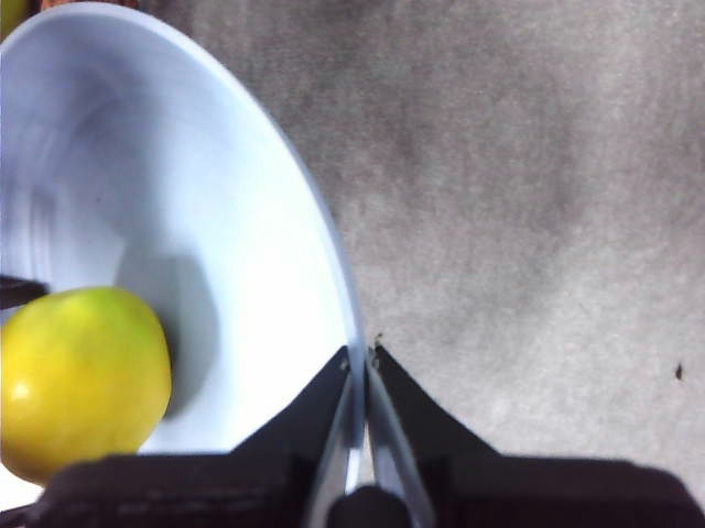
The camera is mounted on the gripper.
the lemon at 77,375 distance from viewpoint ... 0.158 m
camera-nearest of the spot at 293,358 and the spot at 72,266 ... The spot at 293,358
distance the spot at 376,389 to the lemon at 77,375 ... 0.107 m
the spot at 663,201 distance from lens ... 0.175 m
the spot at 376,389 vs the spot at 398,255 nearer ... The spot at 376,389
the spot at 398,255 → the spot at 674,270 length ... 0.105 m
